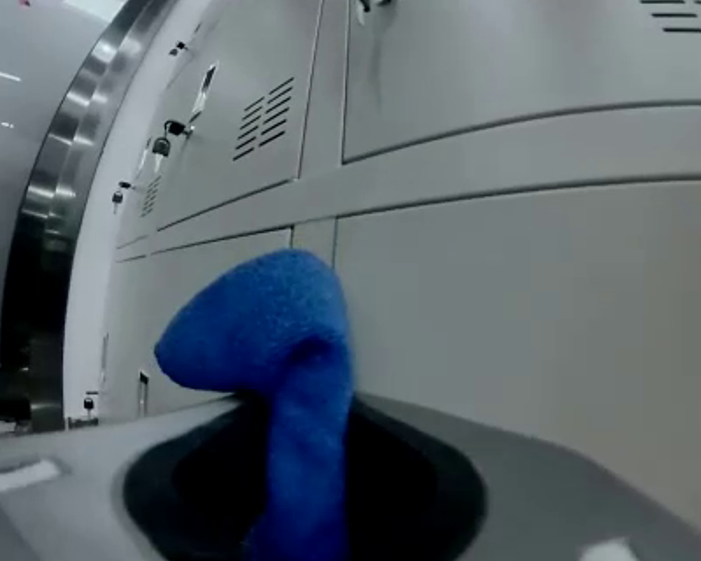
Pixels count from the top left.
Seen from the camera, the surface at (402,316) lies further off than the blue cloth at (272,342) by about 0.027 m.
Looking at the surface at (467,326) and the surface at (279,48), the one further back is the surface at (279,48).
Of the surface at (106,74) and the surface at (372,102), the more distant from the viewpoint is the surface at (106,74).
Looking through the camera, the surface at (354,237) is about 0.127 m away.
